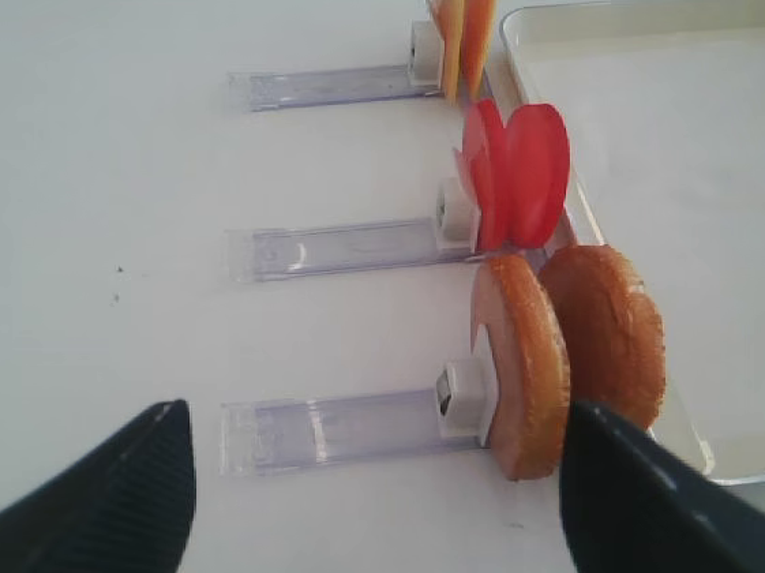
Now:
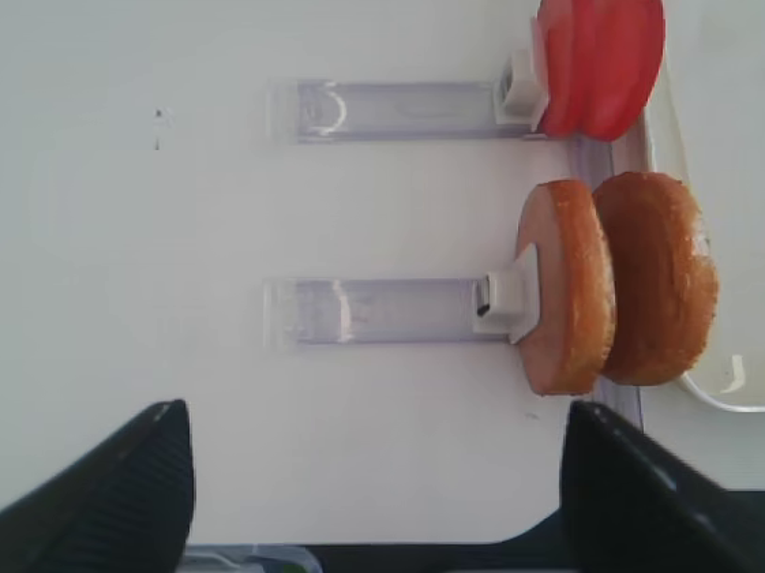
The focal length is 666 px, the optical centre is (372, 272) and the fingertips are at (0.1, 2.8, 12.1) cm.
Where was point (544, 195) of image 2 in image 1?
[483, 269]
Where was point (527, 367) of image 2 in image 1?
[499, 458]
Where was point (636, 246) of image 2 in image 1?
[576, 305]
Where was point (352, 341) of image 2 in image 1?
[317, 463]
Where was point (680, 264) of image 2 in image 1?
[619, 303]
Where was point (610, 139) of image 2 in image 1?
[542, 243]
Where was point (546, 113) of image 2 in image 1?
[480, 228]
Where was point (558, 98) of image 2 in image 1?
[487, 209]
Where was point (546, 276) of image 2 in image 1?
[497, 345]
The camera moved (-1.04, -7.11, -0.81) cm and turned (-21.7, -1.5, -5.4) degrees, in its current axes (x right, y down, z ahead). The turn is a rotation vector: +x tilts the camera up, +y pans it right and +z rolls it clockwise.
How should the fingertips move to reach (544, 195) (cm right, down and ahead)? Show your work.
In image 1: (483, 269)
Lens distortion: small
With the camera's turn undone = (483, 269) rotated by (21.7, 1.5, 5.4) degrees = (523, 16)
Shift in y = 16 - 195 = -179 px
Pixels from centre = 16 - 272 = -256 px
Depth = (focal length · move down - pixels from centre · move ahead) / shift = (666 · (-7.11) - (-256) · (-0.81)) / (-179) = (-4735.26 - 207.36) / (-179) = -4942.62 / (-179) = 27.6 cm
Right of the camera = (x - centre x) · depth / focal length = (544 - 372) · 27.6 / 666 = 7.1 cm
Down from the camera = (y - centre y) · depth / focal length = (195 - 272) · 27.6 / 666 = -3.2 cm
Offset = (right, down, depth) - fingertips = (7.1, -3.2, 27.6) - (0.1, 2.8, 12.1) = (7.0, -6.0, 15.5) cm
Would the fingertips close on that exact spot? no
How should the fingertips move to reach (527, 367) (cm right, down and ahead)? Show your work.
In image 1: (499, 458)
Lens distortion: small
With the camera's turn undone = (499, 458) rotated by (21.7, 1.5, 5.4) degrees = (507, 213)
Shift in y = 213 - 367 = -154 px
Pixels from centre = 213 - 272 = -59 px
Depth = (focal length · move down - pixels from centre · move ahead) / shift = (666 · (-7.11) - (-59) · (-0.81)) / (-154) = (-4735.26 - 47.79) / (-154) = -4783.05 / (-154) = 31.1 cm
Right of the camera = (x - centre x) · depth / focal length = (527 - 372) · 31.1 / 666 = 7.2 cm
Down from the camera = (y - centre y) · depth / focal length = (367 - 272) · 31.1 / 666 = 4.4 cm
Offset = (right, down, depth) - fingertips = (7.2, 4.4, 31.1) - (0.1, 2.8, 12.1) = (7.1, 1.6, 19.0) cm
Would the fingertips close on that exact spot? no
